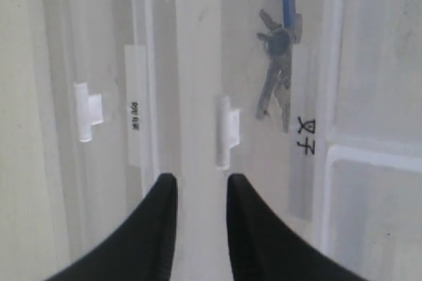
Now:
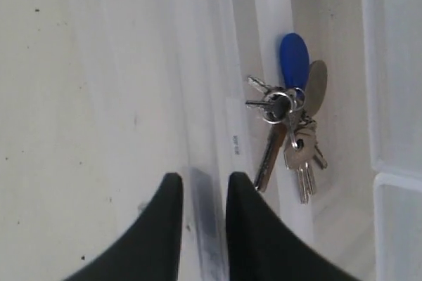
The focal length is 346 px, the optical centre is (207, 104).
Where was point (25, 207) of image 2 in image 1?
out of view
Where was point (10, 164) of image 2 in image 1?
out of view
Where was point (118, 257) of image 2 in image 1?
on the gripper
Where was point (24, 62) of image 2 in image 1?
out of view
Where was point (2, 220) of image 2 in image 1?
out of view
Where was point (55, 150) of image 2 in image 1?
out of view
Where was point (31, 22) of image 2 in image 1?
out of view
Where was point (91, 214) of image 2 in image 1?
out of view
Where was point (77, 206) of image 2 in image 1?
out of view
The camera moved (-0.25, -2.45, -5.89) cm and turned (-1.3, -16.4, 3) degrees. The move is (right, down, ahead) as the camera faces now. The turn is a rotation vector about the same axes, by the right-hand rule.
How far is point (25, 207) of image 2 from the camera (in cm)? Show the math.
In image 1: out of view, so can't triangulate
Estimated depth ≈ 19.6 cm
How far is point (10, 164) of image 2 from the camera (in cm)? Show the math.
In image 1: out of view, so can't triangulate
Estimated depth ≈ 19.0 cm
